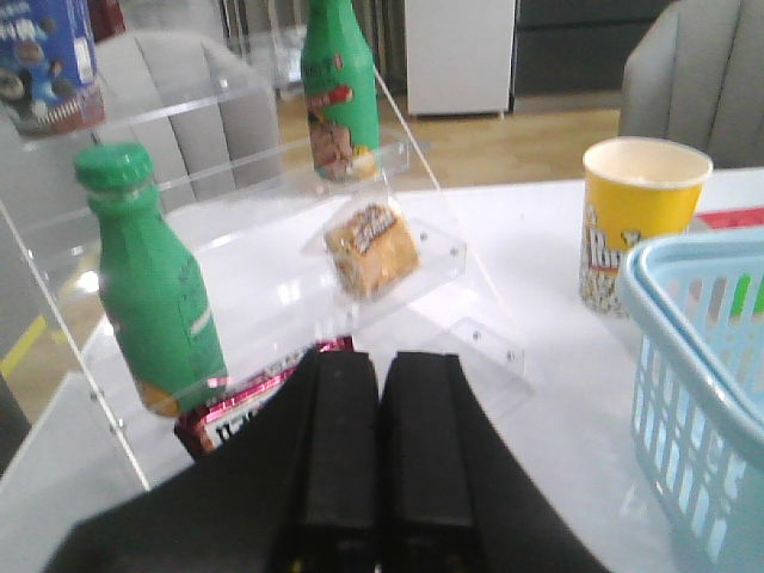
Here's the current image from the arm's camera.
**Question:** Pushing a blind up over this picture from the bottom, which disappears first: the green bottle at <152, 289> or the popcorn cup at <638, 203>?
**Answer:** the green bottle

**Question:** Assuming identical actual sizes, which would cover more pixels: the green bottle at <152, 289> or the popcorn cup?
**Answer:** the green bottle

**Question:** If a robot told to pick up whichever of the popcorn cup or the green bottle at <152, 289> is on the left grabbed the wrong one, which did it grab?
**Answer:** the popcorn cup

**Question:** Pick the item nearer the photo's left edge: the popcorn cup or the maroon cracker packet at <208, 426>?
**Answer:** the maroon cracker packet

